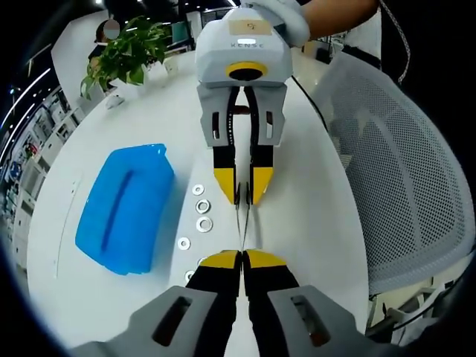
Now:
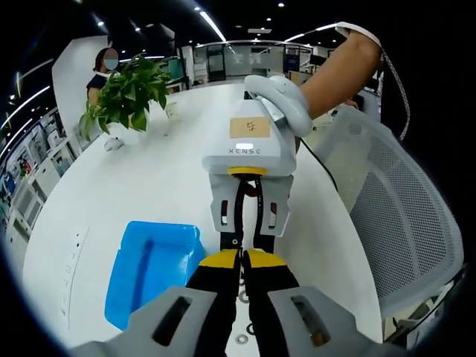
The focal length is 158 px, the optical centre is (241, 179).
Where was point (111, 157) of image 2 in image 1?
[112, 113]
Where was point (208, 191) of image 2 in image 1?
[192, 126]
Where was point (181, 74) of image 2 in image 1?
[186, 36]
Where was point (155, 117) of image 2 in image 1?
[154, 75]
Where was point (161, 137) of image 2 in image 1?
[158, 90]
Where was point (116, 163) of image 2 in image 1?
[115, 116]
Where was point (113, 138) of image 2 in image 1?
[114, 96]
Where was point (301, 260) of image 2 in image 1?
[277, 194]
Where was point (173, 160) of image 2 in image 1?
[166, 105]
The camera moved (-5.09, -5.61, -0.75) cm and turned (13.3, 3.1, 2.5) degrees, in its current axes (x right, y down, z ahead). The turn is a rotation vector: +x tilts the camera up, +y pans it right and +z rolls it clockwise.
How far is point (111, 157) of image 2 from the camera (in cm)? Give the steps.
Match in image 1: (112, 113)
Lens distortion: too large to triangulate
Depth by eye ≈ 46.8 cm
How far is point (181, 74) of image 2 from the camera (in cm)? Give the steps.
Match in image 1: (186, 36)
Lens distortion: too large to triangulate
Depth by eye ≈ 136.4 cm
